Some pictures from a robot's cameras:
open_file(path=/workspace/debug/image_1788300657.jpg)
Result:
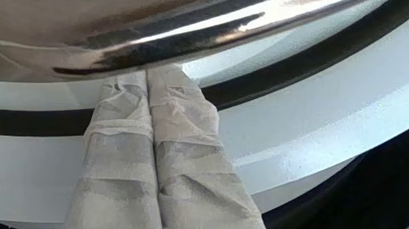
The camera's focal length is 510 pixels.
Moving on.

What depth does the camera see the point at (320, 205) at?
about 9.5 inches

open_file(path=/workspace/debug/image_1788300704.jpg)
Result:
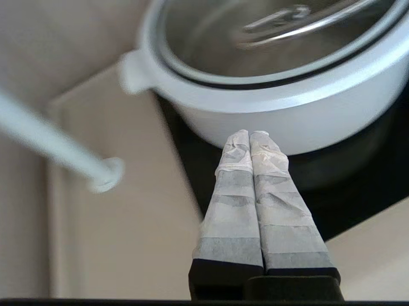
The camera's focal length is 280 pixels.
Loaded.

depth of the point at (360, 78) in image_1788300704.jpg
about 8.5 inches

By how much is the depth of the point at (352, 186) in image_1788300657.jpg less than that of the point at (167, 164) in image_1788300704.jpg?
6.0 inches

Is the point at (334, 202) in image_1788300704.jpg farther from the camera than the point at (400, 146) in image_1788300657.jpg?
yes

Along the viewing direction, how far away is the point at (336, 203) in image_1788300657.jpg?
about 9.4 inches

